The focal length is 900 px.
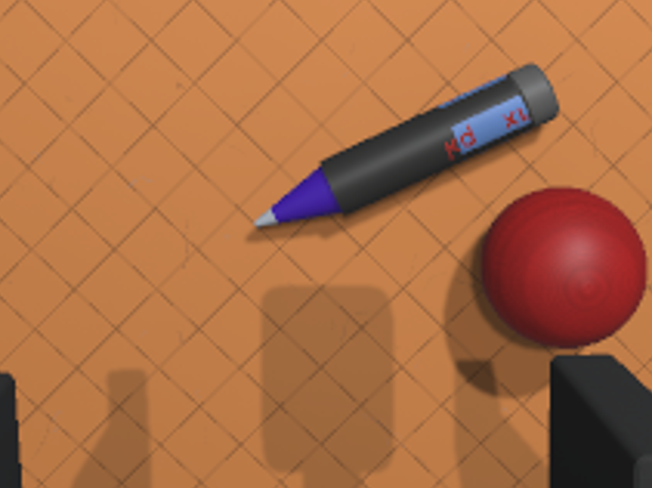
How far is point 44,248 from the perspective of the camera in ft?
0.850

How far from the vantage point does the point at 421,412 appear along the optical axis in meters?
0.276

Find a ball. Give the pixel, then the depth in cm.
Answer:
(563, 267), 22.4 cm

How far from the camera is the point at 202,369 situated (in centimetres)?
26.9

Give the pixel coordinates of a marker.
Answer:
(421, 146)

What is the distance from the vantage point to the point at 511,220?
0.772ft
